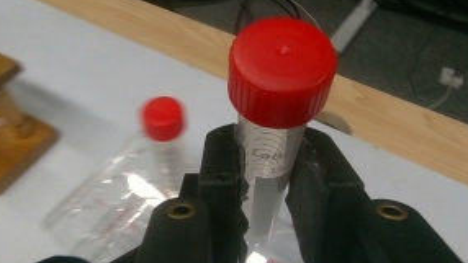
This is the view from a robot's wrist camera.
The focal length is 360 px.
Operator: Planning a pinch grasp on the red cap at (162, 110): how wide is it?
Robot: 1.9 cm.
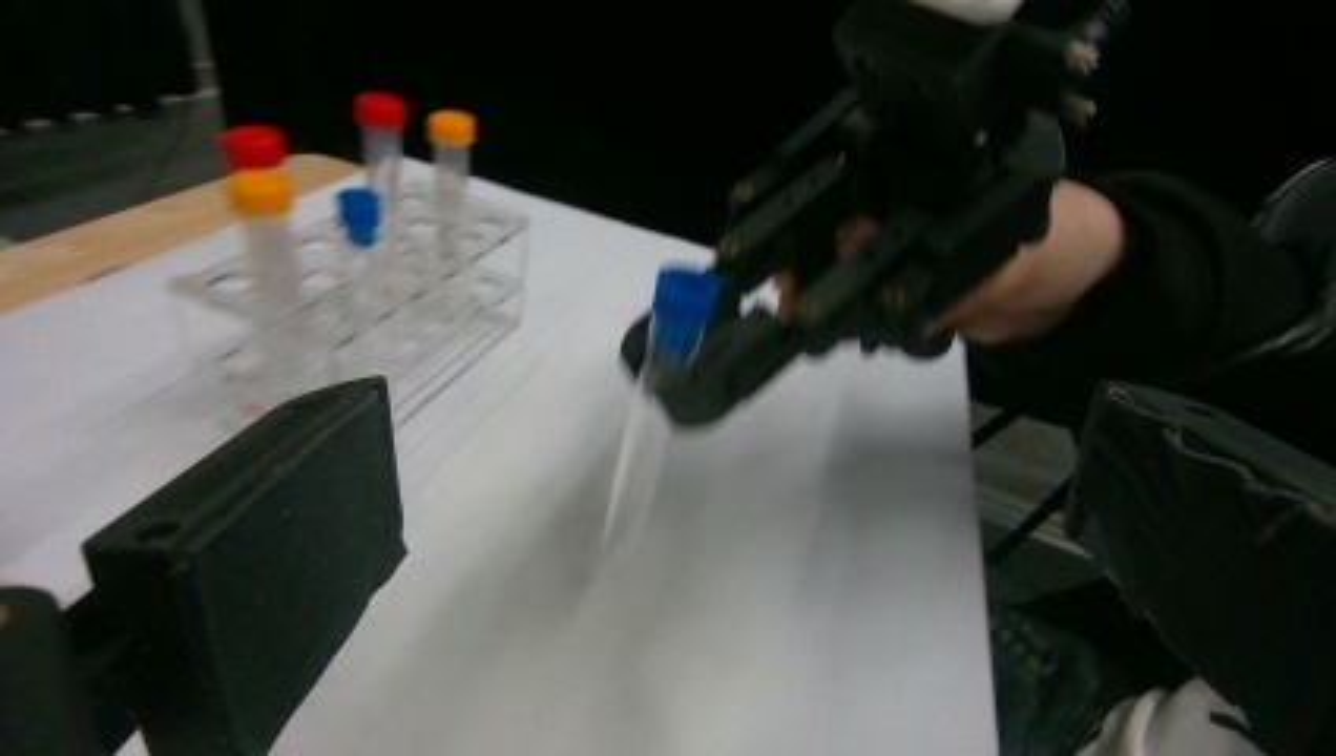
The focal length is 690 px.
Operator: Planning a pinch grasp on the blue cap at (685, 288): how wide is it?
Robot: 1.5 cm.
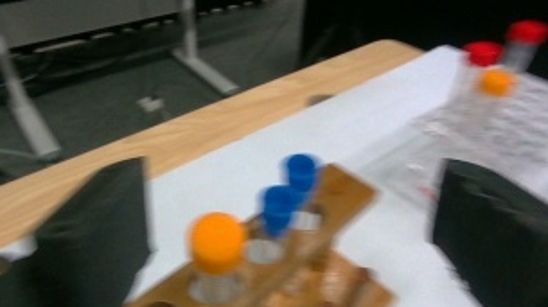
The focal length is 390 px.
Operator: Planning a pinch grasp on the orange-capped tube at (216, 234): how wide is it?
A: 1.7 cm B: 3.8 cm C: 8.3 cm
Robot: A
